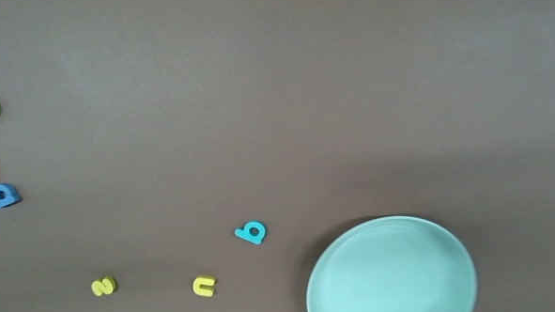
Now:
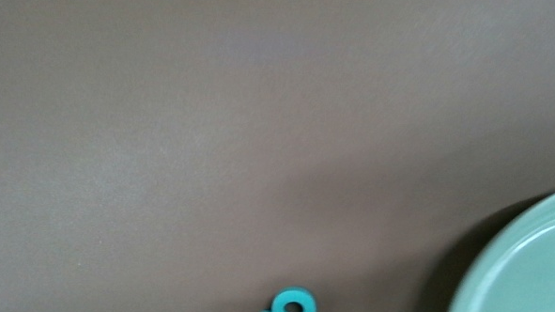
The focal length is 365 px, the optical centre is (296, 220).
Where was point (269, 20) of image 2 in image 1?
[287, 92]
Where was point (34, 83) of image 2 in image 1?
[161, 81]
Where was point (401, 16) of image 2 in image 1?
[348, 113]
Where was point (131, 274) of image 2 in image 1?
[179, 190]
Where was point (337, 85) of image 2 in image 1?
[308, 134]
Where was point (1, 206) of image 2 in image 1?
[124, 135]
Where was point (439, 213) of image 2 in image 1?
[336, 209]
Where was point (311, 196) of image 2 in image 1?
[279, 181]
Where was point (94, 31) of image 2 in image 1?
[199, 67]
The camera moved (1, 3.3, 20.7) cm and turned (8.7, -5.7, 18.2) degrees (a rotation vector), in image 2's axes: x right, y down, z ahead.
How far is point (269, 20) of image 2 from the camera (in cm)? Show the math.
Same point in image 1: (287, 92)
Lens distortion: small
Without the rotation = (287, 92) rotated by (-8.7, 5.7, -18.2) degrees = (293, 154)
Parallax in y = 154 - 20 = 134 px
Pixels from centre = 154 - 220 = -66 px
Depth = (focal length × move down - pixels from centre × move ahead) / parallax = (365 × 3.3 - (-66) × 20.7) / 134 = (1204.5 - (-1366.2)) / 134 = 2570.7 / 134 = 19.2 cm
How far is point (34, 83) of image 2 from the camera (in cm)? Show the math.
Same point in image 1: (161, 81)
Lens distortion: small
Without the rotation = (161, 81) rotated by (-8.7, 5.7, -18.2) degrees = (179, 184)
Parallax in x = 179 - 34 = 145 px
Pixels from centre = 179 - 296 = -117 px
Depth = (focal length × move right - pixels from centre × move ahead) / parallax = (365 × 1 - (-117) × 20.7) / 145 = (365 - (-2421.9)) / 145 = 2786.9 / 145 = 19.2 cm
